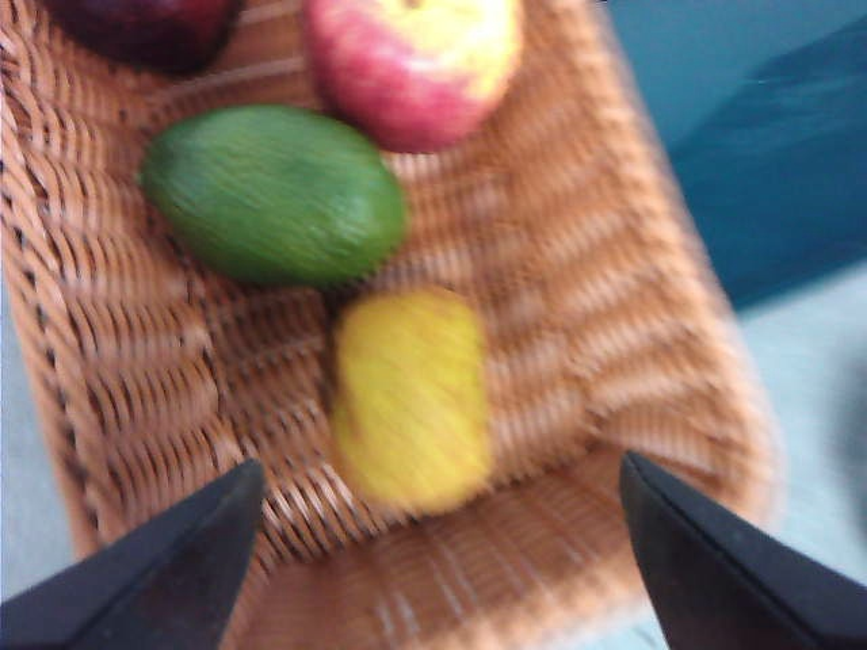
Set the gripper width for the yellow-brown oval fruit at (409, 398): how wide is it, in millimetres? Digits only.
48
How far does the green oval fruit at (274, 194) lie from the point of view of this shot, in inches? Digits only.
7.3
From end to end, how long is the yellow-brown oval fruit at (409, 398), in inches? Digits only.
2.7
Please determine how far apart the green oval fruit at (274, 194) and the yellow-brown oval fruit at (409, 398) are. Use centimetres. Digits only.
7.4
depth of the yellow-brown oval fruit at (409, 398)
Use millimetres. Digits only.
184
